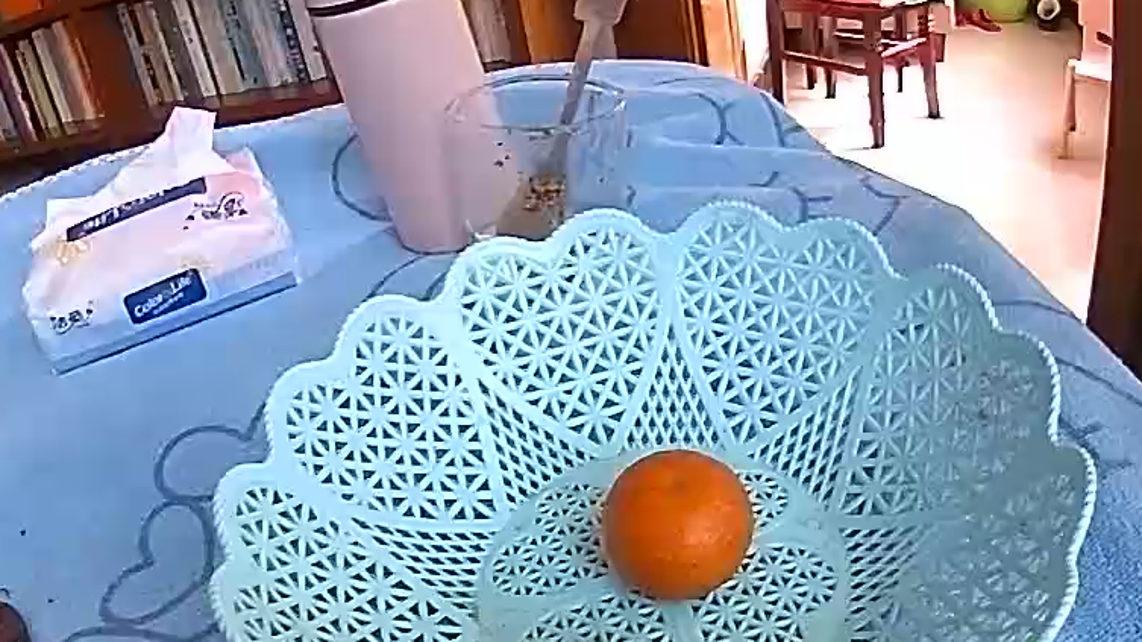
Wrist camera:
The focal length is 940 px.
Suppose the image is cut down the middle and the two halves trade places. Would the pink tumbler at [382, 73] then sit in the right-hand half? yes
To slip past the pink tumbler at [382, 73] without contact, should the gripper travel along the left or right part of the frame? right
